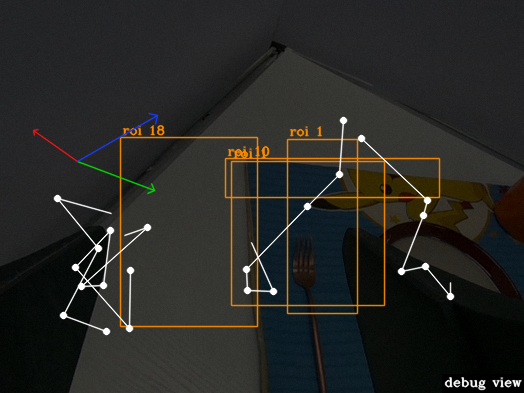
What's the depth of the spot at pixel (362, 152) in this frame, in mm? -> 628 millimeters
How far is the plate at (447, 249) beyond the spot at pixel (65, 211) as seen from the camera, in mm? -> 101 millimeters
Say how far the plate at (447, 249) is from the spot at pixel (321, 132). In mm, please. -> 251 millimeters
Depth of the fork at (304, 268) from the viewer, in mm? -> 467 millimeters
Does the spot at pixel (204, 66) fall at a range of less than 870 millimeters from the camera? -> yes
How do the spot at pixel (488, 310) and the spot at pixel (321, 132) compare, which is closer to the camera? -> the spot at pixel (488, 310)
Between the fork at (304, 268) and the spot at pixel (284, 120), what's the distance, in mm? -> 263 millimeters
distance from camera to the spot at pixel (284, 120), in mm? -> 634 millimeters
